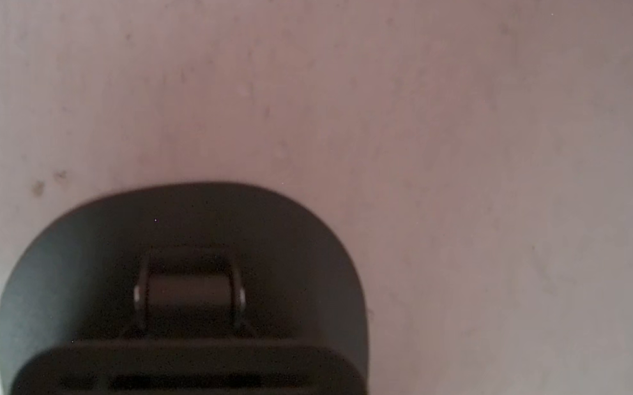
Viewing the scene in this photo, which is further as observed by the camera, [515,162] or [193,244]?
[515,162]

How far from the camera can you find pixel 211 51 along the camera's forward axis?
0.082m

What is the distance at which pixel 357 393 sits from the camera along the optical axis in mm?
73

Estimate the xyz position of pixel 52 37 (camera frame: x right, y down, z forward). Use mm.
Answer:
(-50, -29, 72)

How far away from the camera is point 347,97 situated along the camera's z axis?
0.094 meters

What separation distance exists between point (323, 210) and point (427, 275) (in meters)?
0.029

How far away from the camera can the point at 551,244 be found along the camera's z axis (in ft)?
0.385

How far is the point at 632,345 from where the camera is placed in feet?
0.431

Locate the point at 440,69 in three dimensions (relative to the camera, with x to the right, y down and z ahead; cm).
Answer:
(2.4, -2.5, 9.8)

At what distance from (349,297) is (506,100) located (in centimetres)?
5.1

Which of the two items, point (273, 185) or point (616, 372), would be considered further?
point (616, 372)

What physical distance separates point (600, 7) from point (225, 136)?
8.0cm

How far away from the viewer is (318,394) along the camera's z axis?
71 mm

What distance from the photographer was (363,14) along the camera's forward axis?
0.090 metres

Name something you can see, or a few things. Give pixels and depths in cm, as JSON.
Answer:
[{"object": "phone stand", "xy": [186, 224], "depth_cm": 8.5}]

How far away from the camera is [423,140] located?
10.1cm

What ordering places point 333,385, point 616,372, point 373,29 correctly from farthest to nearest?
point 616,372 > point 373,29 > point 333,385

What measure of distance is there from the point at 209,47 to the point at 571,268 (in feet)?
0.315
